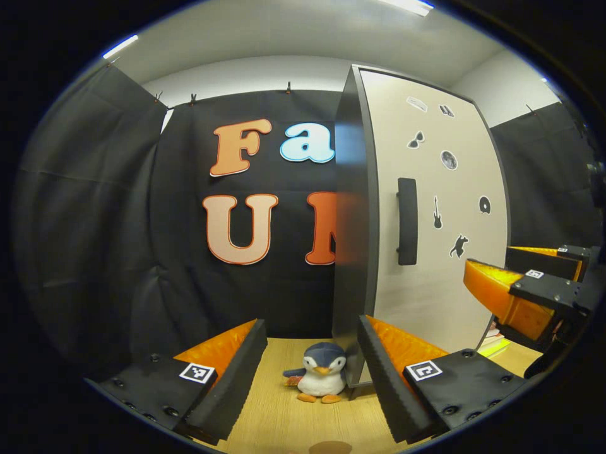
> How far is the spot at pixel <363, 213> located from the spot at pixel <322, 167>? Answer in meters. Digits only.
0.511
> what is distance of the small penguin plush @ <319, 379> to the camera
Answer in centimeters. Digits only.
35.6
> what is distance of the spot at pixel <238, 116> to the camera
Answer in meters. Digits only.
0.823
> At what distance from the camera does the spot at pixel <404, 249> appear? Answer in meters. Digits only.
0.263
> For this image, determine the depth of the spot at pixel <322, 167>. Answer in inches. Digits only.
31.1
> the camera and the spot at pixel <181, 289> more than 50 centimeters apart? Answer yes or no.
yes
